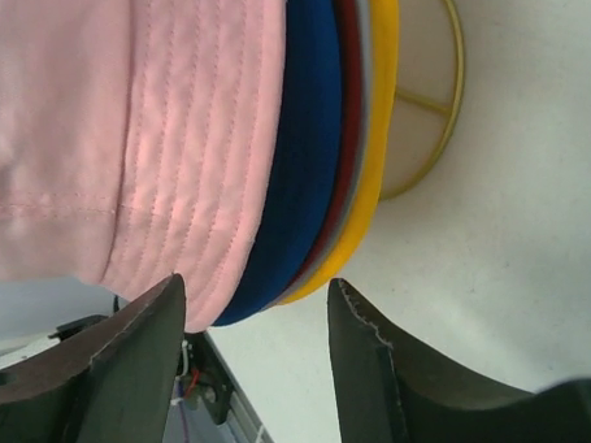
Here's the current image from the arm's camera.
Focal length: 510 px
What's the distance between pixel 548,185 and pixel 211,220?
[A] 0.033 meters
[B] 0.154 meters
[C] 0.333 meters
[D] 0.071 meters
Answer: B
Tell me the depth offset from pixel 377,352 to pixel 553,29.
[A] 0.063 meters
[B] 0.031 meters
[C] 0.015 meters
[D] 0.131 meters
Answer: D
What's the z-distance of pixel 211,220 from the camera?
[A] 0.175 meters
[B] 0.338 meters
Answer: A
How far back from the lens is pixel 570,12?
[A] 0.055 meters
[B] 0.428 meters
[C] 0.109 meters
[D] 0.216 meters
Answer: D
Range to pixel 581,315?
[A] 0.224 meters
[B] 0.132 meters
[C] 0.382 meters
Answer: A
